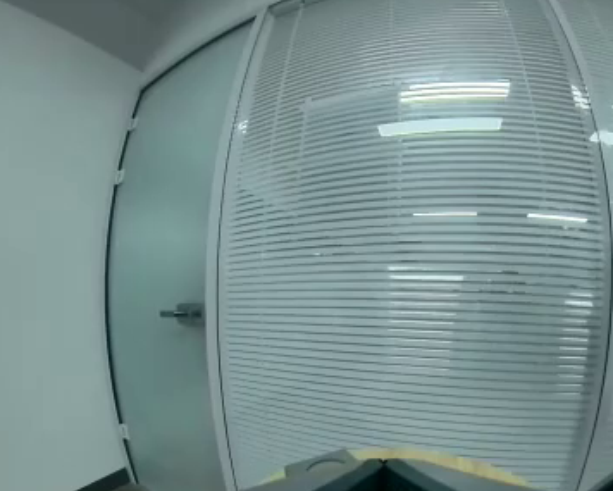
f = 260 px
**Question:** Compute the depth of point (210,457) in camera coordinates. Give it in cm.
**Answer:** around 77.8 cm

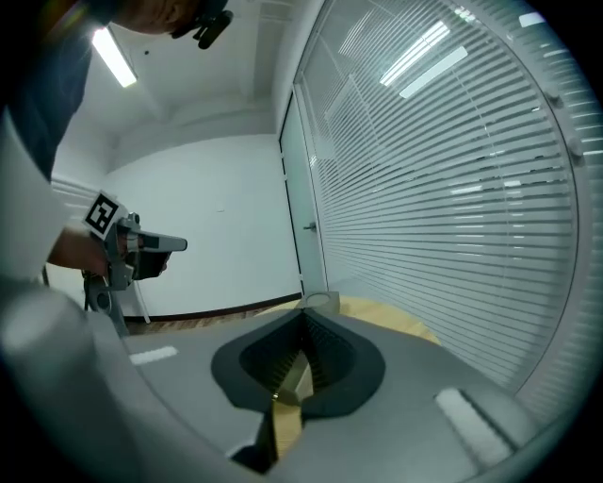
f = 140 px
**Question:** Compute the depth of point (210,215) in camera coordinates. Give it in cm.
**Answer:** around 164.6 cm

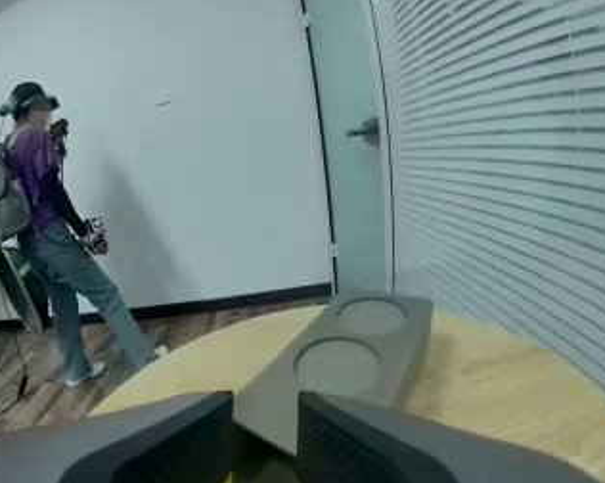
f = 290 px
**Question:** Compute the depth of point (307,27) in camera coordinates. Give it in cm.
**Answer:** around 144.5 cm

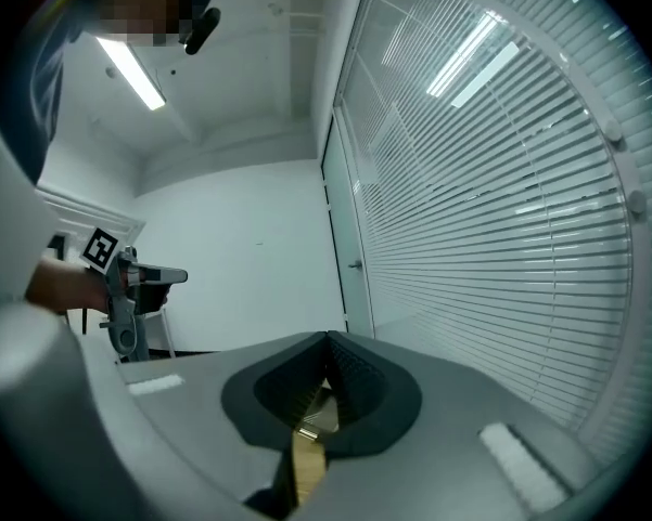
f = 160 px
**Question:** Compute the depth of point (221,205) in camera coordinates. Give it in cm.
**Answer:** around 185.1 cm

